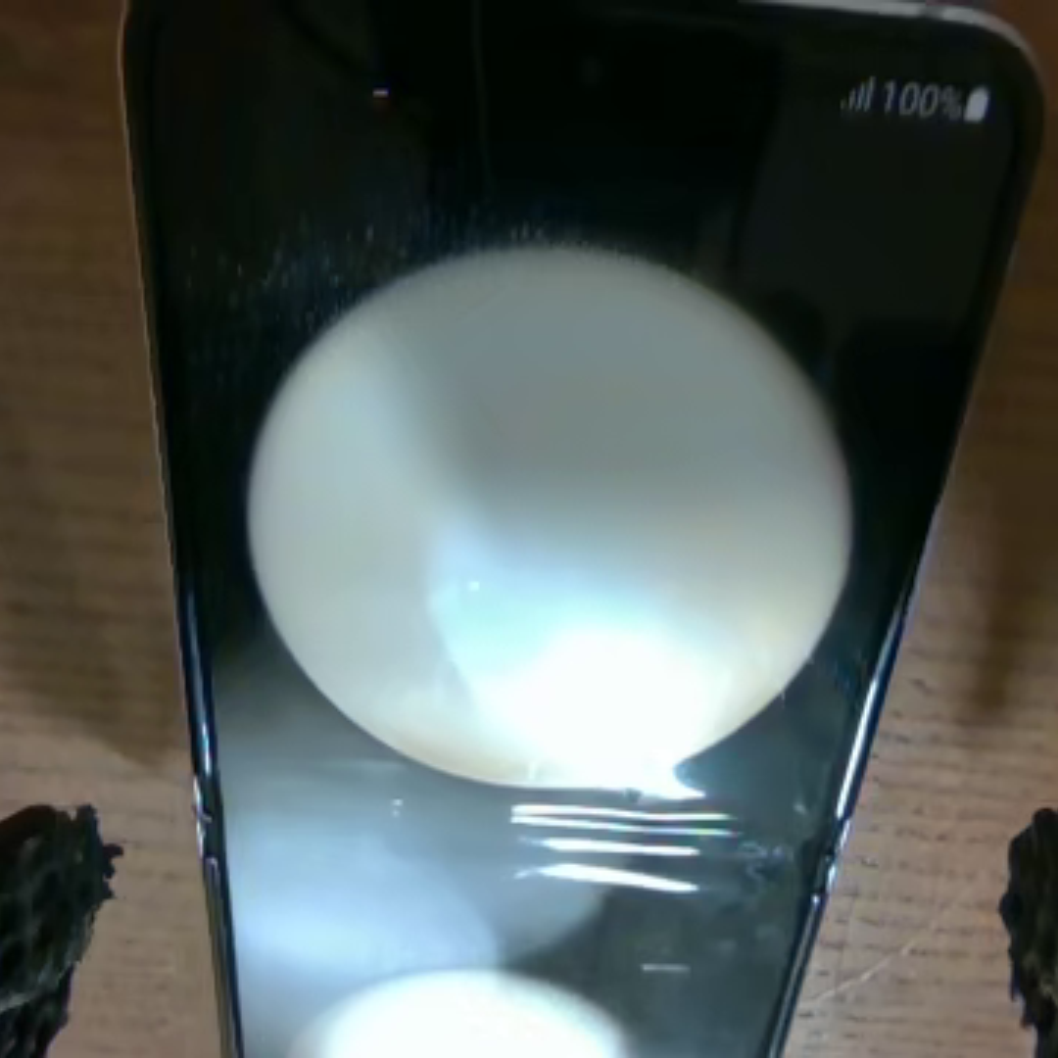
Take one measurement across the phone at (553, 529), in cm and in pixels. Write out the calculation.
Real size: about 7.0 cm
Edge pixels: (171, 529), (927, 529)
Size in the image = 927 - 171 = 756 px
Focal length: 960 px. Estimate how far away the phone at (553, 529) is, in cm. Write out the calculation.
Depth = focal length * real size / size in the image = 960 * 7.0 / 756 = 8.9 cm
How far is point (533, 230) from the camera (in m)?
0.076
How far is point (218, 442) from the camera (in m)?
0.083
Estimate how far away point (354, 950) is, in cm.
11.1
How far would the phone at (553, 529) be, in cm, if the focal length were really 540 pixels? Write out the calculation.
Depth = focal length * real size / size in the image = 540 * 7.0 / 756 = 5.0 cm
